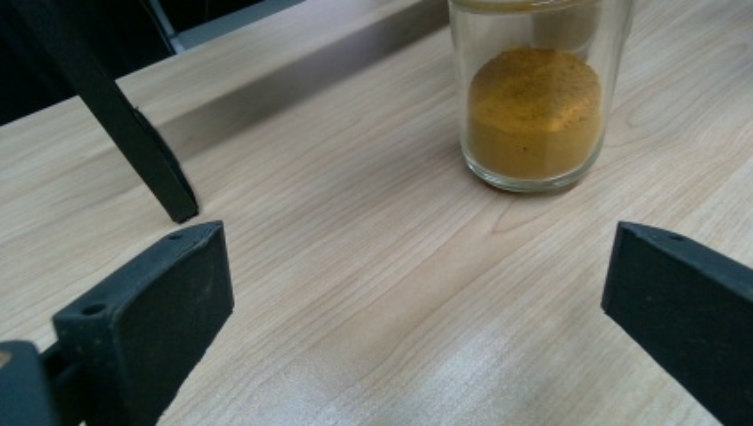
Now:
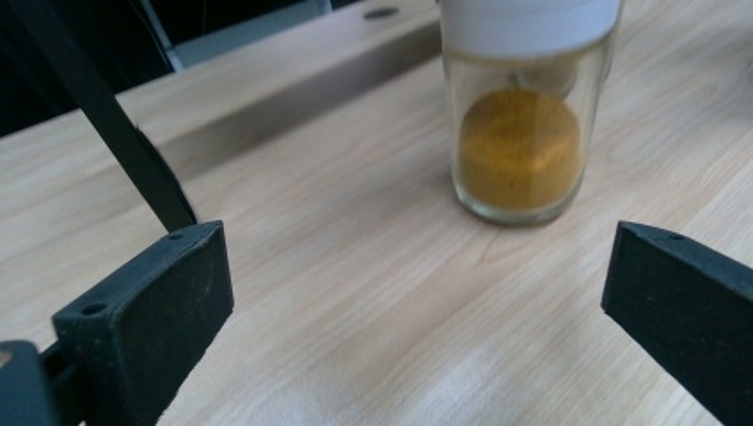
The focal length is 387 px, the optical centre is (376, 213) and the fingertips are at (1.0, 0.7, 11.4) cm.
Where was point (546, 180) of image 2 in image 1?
[563, 143]
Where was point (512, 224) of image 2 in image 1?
[526, 192]
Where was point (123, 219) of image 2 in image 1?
[122, 199]
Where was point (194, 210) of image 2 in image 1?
[194, 189]
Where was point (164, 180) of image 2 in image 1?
[163, 161]
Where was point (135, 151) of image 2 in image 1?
[134, 134]
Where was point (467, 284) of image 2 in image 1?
[479, 257]
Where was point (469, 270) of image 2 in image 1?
[481, 242]
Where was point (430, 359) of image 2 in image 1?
[440, 335]
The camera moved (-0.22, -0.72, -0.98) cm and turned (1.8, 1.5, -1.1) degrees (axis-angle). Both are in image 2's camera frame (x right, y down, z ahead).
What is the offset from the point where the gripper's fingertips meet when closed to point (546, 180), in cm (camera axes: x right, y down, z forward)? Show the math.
Match in image 1: (563, 143)
Lens distortion: small
Corrected for the turn = (563, 143) rotated by (-1.8, -1.5, 1.1) degrees = (551, 160)
Shift in y = 160 - 180 = -20 px
Pixels from centre = 160 - 213 = -53 px
Depth = (focal length * move down - pixels from centre * move ahead) / shift = (387 * (-0.72) - (-53) * (-0.98)) / (-20) = (-278.64 - 51.94) / (-20) = -330.58 / (-20) = 16.5 cm
Right of the camera = (x - centre x) * depth / focal length = (546 - 376) * 16.5 / 387 = 7.2 cm
Down from the camera = (y - centre y) * depth / focal length = (180 - 213) * 16.5 / 387 = -1.4 cm
Offset = (right, down, depth) - fingertips = (7.2, -1.4, 16.5) - (1.0, 0.7, 11.4) = (6.2, -2.1, 5.1) cm
Between the fingers? no
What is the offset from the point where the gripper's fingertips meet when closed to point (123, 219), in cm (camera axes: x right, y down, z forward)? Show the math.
Match in image 1: (122, 199)
Lens distortion: small
Corrected for the turn = (122, 199) rotated by (-1.8, -1.5, 1.1) degrees = (108, 206)
Shift in x = 108 - 123 = -15 px
Pixels from centre = 108 - 376 = -268 px
Depth = (focal length * move right - pixels from centre * move ahead) / shift = (387 * (-0.22) - (-268) * (-0.98)) / (-15) = (-85.14 - 262.64) / (-15) = -347.78 / (-15) = 23.2 cm
Right of the camera = (x - centre x) * depth / focal length = (123 - 376) * 23.2 / 387 = -15.2 cm
Down from the camera = (y - centre y) * depth / focal length = (219 - 213) * 23.2 / 387 = 0.4 cm
Offset = (right, down, depth) - fingertips = (-15.2, 0.4, 23.2) - (1.0, 0.7, 11.4) = (-16.2, -0.3, 11.8) cm
Between the fingers? no
